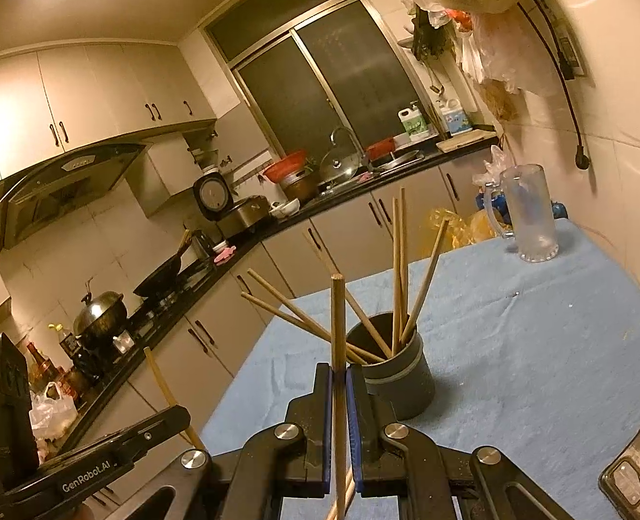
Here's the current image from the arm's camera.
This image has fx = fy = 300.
Q1. When you look at this picture and think about how far things are from the camera, which would you say is nearer, point (332, 125) or point (192, 468)?
A1. point (192, 468)

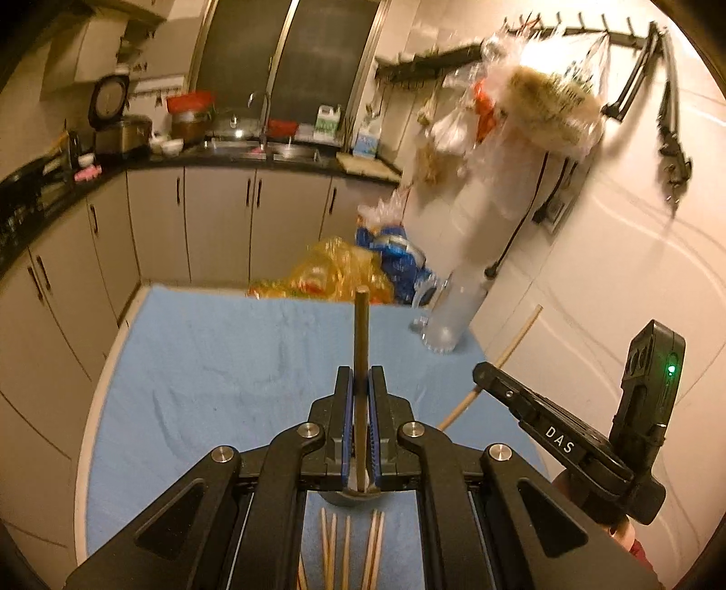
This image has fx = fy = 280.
Q2. When you look at this picture and think about how far things are from the camera, which would you say is nearer, point (180, 229) or point (515, 190)?
A2. point (515, 190)

